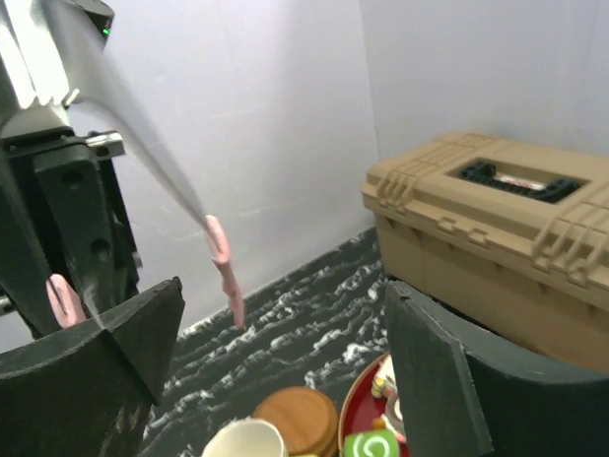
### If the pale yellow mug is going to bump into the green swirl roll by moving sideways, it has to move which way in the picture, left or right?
right

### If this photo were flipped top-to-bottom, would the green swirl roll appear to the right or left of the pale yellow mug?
right

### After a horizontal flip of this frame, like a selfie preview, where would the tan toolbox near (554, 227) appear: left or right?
left

